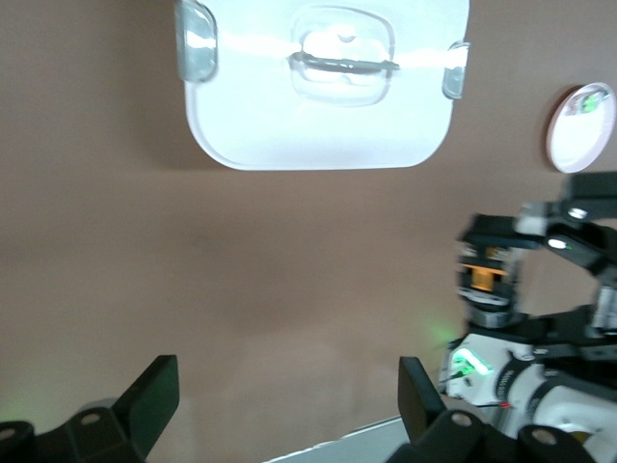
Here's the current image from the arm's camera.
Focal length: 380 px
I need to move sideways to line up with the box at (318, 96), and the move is 1.8 centimetres right.
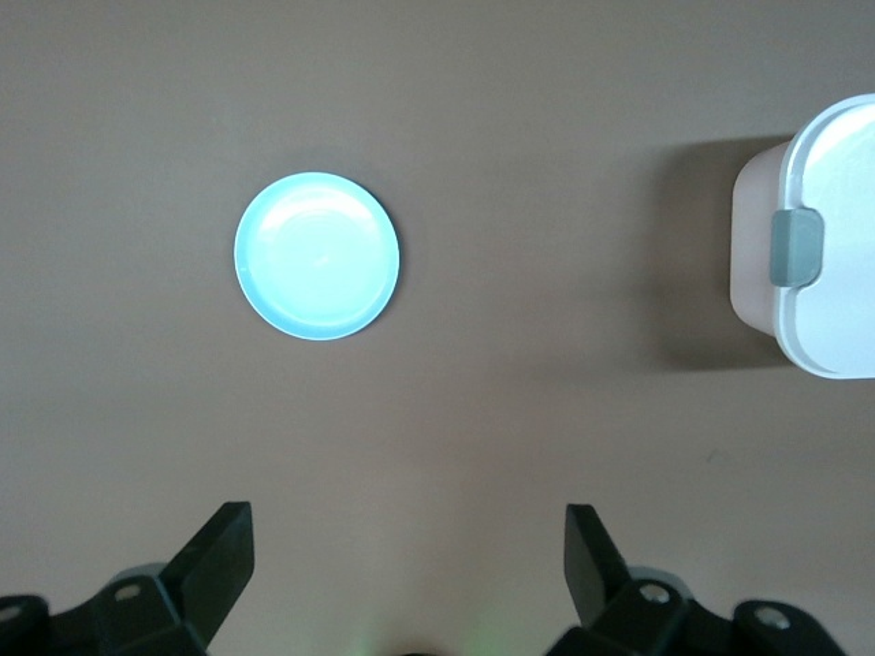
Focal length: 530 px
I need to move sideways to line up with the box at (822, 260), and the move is 32.8 centimetres right.
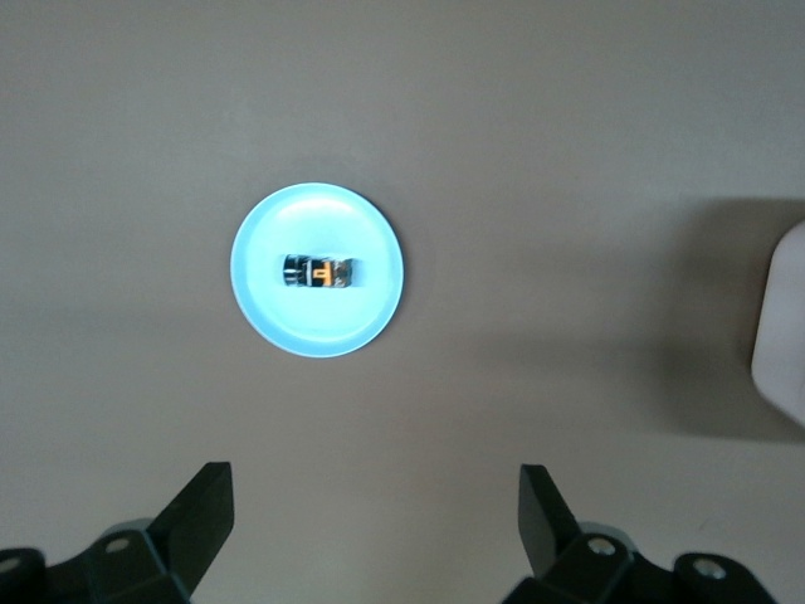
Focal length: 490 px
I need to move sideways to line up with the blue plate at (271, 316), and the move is 14.0 centimetres left.
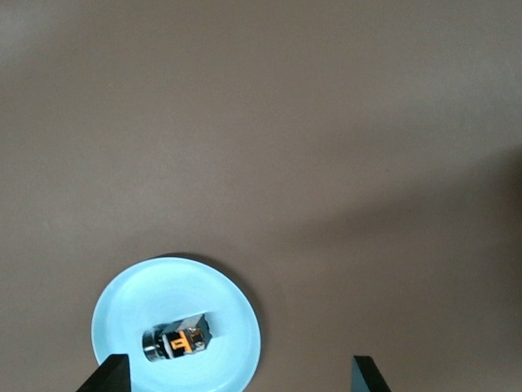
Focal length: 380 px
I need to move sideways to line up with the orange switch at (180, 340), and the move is 7.6 centimetres left.
